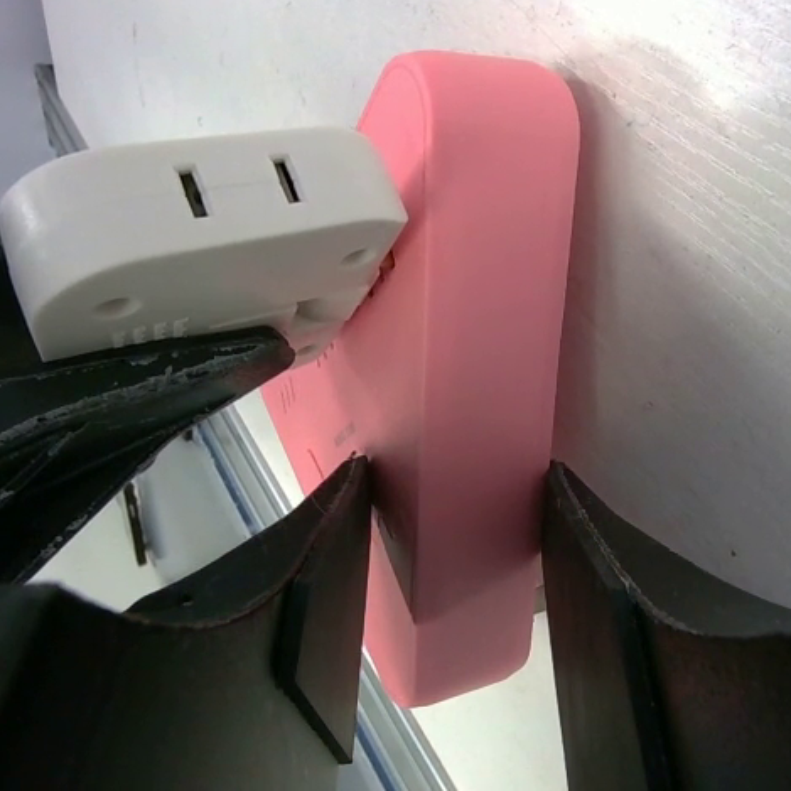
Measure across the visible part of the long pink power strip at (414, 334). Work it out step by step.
Physical size ≈ 13.1 cm
Edge pixels: (382, 678), (442, 52)
Size in the image = √((442 - 382)² + (678 - 52)²) = 629 px
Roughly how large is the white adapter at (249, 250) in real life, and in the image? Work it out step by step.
Physical size ≈ 5.2 cm
Edge pixels: (10, 272), (394, 237)
Size in the image = √((394 - 10)² + (272 - 237)²) = 386 px
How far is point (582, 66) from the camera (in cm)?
12.2
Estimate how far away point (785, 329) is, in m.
0.105
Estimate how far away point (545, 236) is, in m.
0.117
